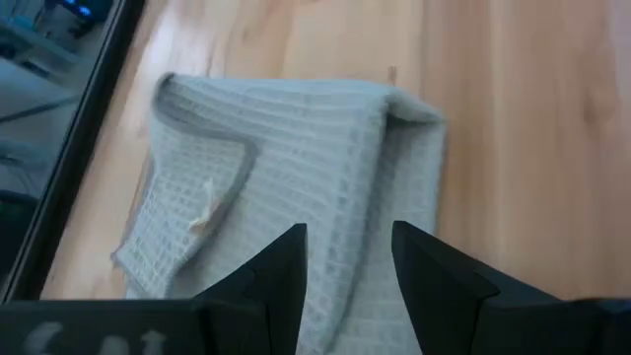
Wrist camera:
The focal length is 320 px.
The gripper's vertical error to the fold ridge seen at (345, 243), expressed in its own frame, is 1.9cm down.
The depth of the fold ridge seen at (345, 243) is 14.3cm.
